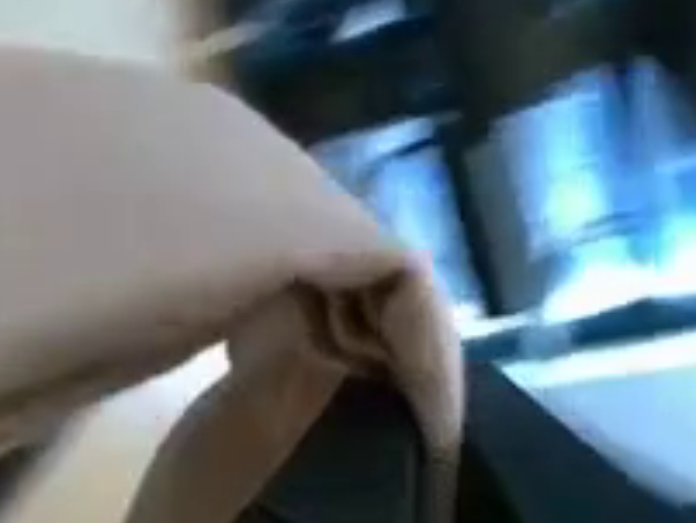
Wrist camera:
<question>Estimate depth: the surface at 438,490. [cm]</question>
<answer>It's 8.7 centimetres away.</answer>
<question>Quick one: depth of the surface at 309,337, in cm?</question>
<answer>It's about 10.2 centimetres away.</answer>
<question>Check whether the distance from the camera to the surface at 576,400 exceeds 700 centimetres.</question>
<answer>No</answer>
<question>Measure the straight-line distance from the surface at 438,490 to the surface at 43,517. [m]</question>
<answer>Estimated: 0.317 metres.</answer>
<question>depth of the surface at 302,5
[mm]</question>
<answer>683 millimetres, roughly.</answer>
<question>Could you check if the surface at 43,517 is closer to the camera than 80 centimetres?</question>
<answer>Yes</answer>
